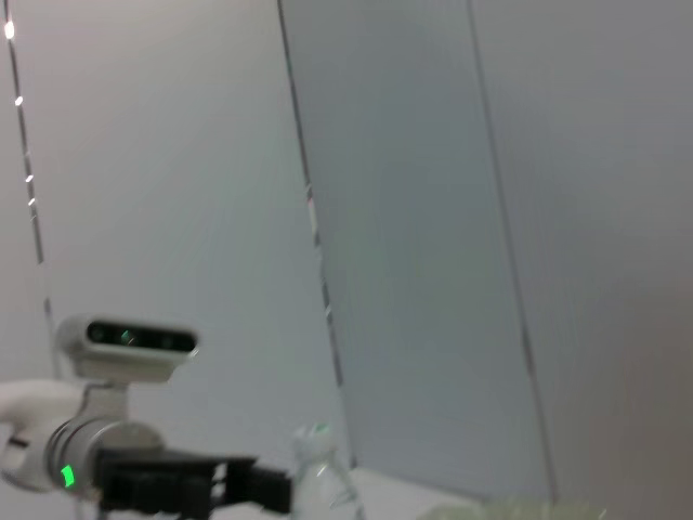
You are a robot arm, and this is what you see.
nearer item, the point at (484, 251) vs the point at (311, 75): point at (484, 251)
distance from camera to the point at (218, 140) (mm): 1014
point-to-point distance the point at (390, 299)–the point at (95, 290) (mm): 407
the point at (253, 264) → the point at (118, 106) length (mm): 300
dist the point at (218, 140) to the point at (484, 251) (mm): 473
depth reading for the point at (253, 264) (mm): 1019
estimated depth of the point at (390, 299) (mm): 926
